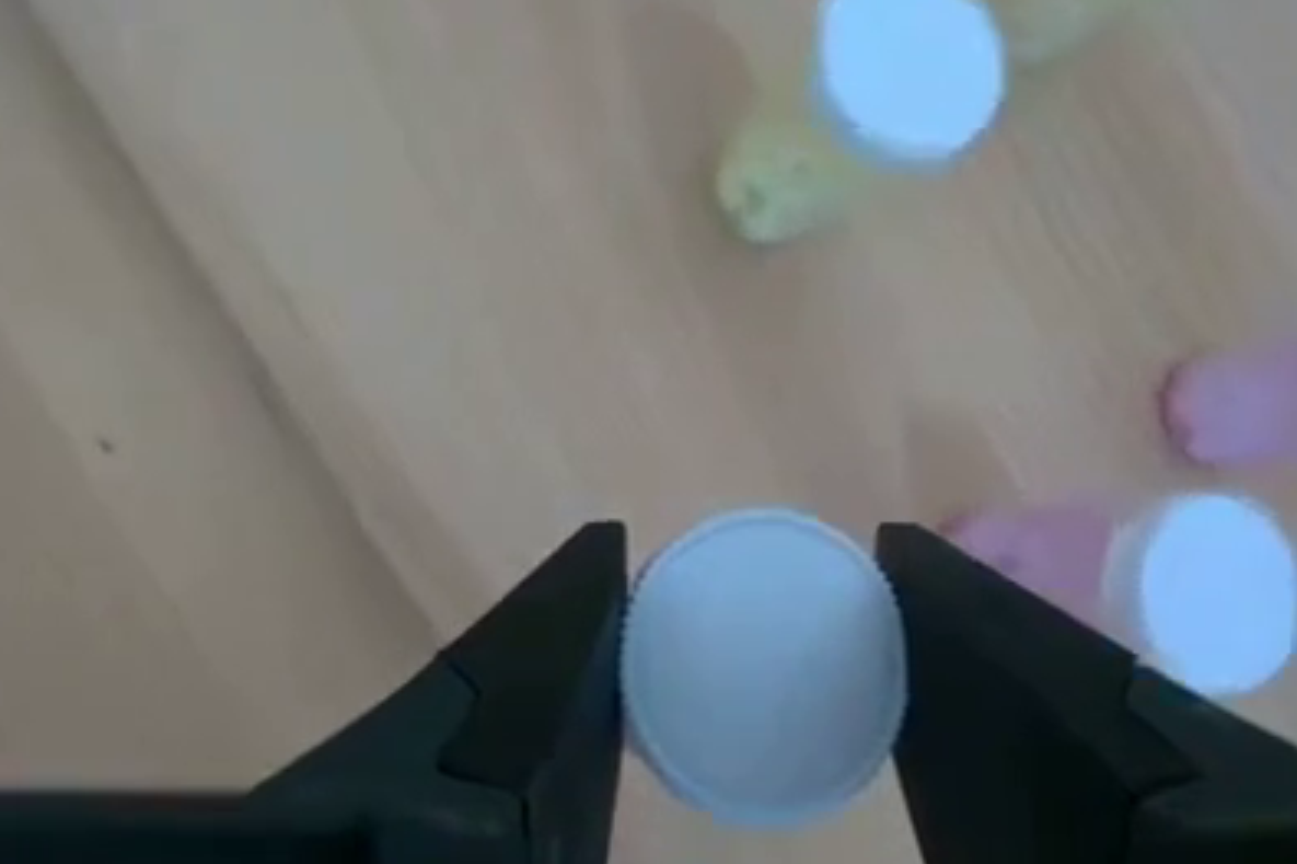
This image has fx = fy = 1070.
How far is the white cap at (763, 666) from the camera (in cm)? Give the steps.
True span ≈ 2.7 cm
Opposite edges: (763, 510), (763, 826)
Apparent span = 826 − 510 = 316 px
Depth = focal length × true span ÷ apparent span = 1070 × 2.7 ÷ 316 = 9.1 cm
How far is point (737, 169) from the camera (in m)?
0.192
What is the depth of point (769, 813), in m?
0.091
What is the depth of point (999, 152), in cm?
21.2
